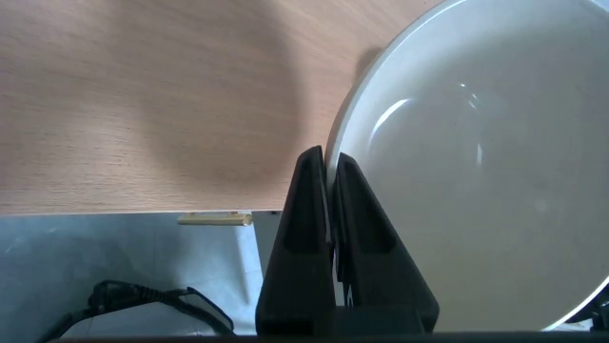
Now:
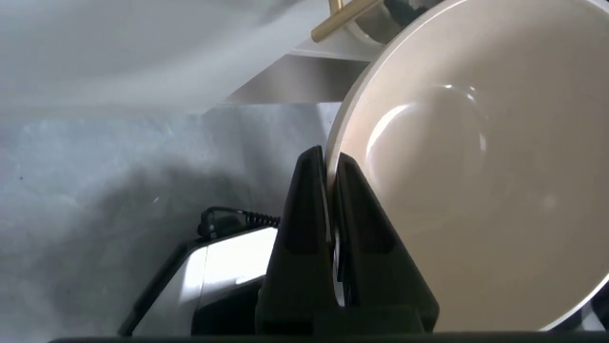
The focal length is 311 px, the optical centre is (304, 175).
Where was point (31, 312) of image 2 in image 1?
out of view
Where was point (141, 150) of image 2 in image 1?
[47, 220]
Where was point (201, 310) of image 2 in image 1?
out of view
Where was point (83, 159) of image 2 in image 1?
out of view
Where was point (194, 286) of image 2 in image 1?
out of view
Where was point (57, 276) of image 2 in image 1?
out of view
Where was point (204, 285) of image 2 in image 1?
out of view
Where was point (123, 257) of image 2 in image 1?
out of view
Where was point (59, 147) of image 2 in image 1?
out of view
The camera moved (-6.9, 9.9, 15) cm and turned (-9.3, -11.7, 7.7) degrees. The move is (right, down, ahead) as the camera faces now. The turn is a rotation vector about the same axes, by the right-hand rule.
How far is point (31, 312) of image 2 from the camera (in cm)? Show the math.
Same point in image 1: out of view, so can't triangulate
Depth by eye: about 55.3 cm
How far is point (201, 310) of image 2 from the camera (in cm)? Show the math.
Same point in image 1: out of view, so can't triangulate
Depth by eye: about 48.7 cm
